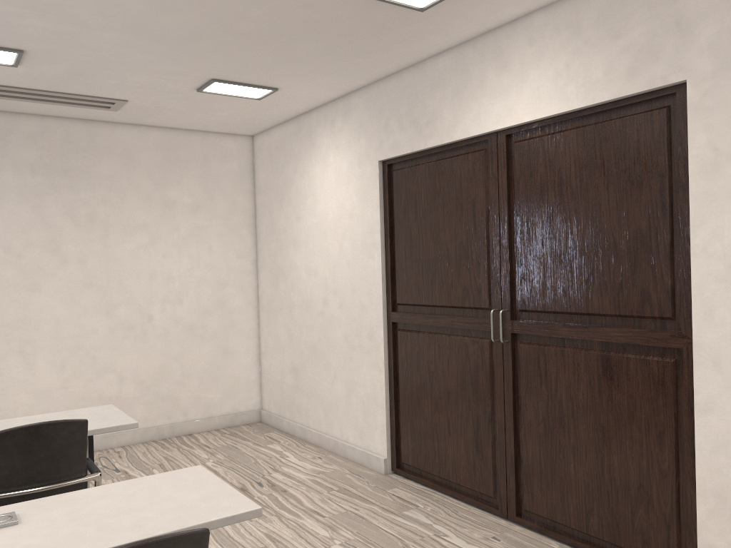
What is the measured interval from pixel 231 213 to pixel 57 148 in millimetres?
1658

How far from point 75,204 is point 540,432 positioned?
4.30 m

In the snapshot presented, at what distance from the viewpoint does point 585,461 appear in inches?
132

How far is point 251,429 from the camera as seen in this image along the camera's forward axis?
6.19 m

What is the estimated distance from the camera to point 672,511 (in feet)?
9.71

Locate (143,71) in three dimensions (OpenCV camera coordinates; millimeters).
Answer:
(-1512, -1378, 4305)

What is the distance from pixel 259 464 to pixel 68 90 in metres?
3.21

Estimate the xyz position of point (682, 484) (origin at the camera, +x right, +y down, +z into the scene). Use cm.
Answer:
(147, 97, 293)

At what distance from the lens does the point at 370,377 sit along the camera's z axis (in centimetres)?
488

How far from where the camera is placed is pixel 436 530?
371 cm

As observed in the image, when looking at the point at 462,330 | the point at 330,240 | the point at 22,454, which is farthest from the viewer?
the point at 330,240

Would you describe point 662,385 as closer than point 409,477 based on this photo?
Yes

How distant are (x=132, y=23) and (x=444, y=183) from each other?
208cm

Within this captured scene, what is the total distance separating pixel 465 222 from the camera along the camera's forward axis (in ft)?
13.2

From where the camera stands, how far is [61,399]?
5458mm

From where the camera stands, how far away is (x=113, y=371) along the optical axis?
5703mm

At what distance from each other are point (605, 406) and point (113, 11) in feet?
10.7

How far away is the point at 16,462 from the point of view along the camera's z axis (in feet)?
8.82

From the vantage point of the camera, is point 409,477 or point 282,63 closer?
point 282,63

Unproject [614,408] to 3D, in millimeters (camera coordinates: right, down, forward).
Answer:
(1255, 678, 3194)

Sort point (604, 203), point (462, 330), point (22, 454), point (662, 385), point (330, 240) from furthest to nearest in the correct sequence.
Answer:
1. point (330, 240)
2. point (462, 330)
3. point (604, 203)
4. point (662, 385)
5. point (22, 454)

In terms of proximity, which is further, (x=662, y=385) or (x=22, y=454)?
(x=662, y=385)

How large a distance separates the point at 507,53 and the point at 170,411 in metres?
4.38
